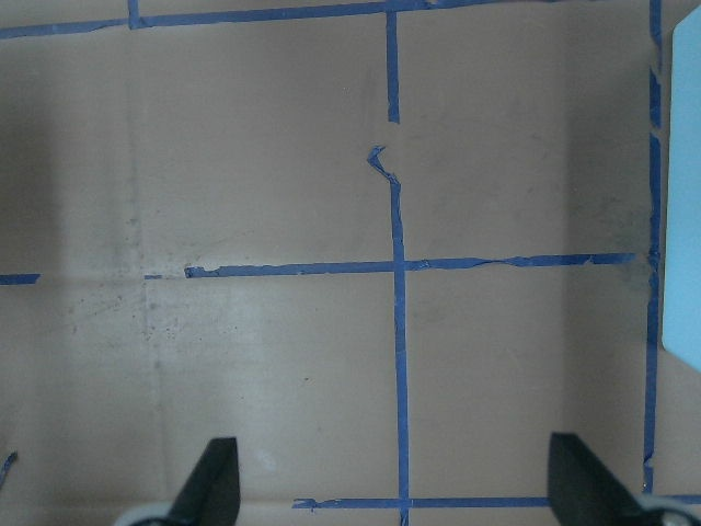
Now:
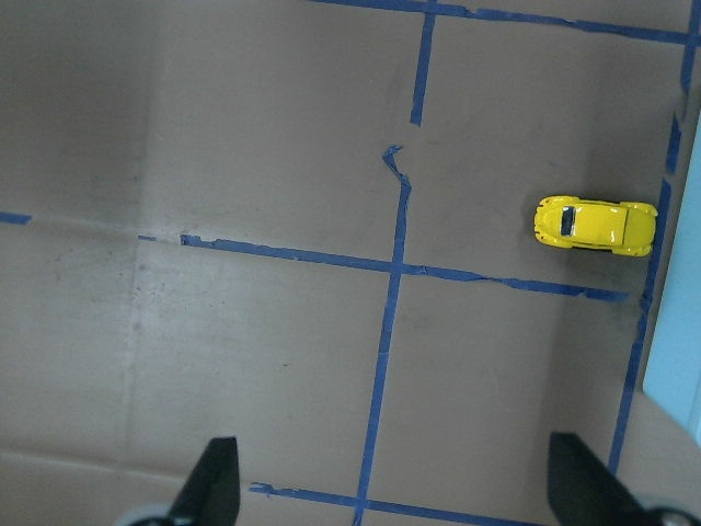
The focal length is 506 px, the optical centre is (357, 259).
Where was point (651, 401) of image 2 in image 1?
[674, 357]
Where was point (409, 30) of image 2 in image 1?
[373, 31]
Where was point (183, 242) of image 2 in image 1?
[188, 275]
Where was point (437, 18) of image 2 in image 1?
[399, 14]
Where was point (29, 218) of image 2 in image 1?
[37, 276]
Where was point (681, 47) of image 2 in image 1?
[646, 1]
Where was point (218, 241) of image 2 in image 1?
[221, 269]
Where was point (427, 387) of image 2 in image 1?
[450, 378]
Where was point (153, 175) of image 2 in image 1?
[149, 215]
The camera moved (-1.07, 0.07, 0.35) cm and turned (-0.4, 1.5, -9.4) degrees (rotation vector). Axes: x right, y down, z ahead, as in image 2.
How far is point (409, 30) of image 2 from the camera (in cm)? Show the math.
Match in image 1: (373, 31)
Lens distortion: small
With the camera's turn undone = (373, 31) rotated by (0.4, -1.5, 9.4) degrees = (397, 32)
Shift in x = 397 - 409 = -12 px
Pixels from centre = 397 - 357 = 40 px
Depth = (focal length · move right - pixels from centre · move ahead) / shift = (506 · (-1.07) - 40 · 0.35) / (-12) = (-541.42 - 14) / (-12) = -555.42 / (-12) = 46.3 cm
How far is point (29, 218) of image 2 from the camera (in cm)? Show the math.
Match in image 1: (37, 276)
Lens distortion: small
With the camera's turn undone = (37, 276) rotated by (0.4, -1.5, 9.4) degrees = (20, 218)
Shift in x = 20 - 29 = -9 px, too small to triangulate
Depth by eye ≈ 49.3 cm
